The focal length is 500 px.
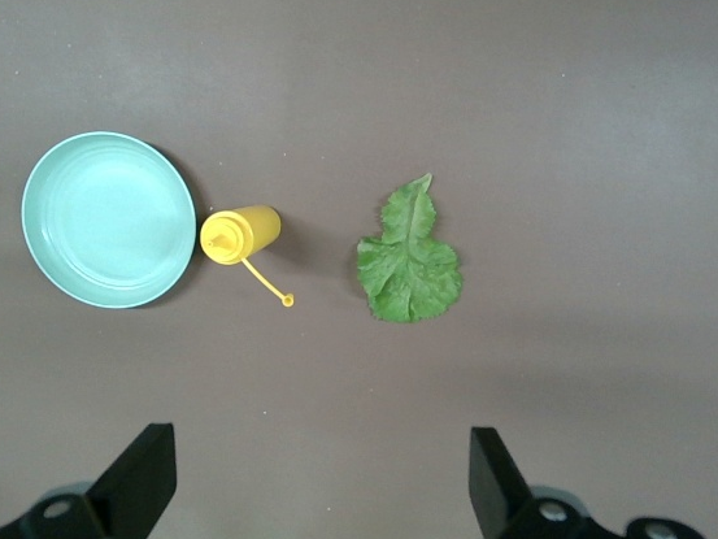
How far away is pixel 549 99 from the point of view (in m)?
0.542

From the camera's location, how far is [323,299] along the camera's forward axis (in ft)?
1.951

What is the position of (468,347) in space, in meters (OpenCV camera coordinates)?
(0.129, 0.092, 0.599)

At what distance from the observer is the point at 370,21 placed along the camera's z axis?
53.4 cm

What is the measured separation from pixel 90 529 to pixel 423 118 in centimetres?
51.5

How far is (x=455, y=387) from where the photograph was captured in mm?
609

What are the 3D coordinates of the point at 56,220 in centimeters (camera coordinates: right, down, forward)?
(-35.0, -5.7, 57.6)

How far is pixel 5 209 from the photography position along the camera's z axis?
58.8 cm

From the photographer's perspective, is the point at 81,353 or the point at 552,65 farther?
the point at 81,353

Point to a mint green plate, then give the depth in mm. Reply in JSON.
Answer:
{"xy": [108, 218], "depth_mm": 578}

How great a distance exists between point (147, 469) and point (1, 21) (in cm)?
63.0

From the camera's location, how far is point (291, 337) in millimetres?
605

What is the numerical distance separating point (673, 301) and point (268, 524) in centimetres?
56.8

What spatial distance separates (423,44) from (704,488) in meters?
0.632

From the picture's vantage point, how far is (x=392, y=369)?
60.7 cm

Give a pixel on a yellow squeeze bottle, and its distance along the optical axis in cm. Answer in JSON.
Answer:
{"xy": [239, 231], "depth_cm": 43.2}

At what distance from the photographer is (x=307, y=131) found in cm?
55.9

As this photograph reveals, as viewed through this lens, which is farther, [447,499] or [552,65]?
[447,499]

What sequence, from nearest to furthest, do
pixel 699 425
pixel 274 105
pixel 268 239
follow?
pixel 268 239 < pixel 274 105 < pixel 699 425
